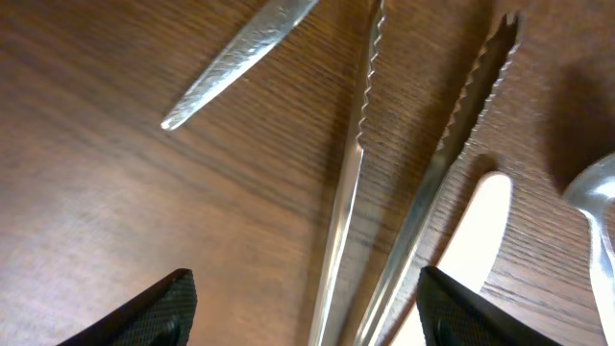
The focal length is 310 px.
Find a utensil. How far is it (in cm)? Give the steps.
Position in the image: (281, 14)
Endpoints: (224, 48), (246, 70)
Size in the image = sqrt((246 - 224)**2 + (70 - 48)**2) = 31 px
True size ~ 1.1 cm
Distance from the camera = focal length * true size / size in the image = 310 * 1.1 / 31 = 11.0 cm
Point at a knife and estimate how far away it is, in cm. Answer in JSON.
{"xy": [473, 249], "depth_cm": 13.2}
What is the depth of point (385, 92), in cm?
11.1
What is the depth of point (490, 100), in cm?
11.0
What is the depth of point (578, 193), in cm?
11.9
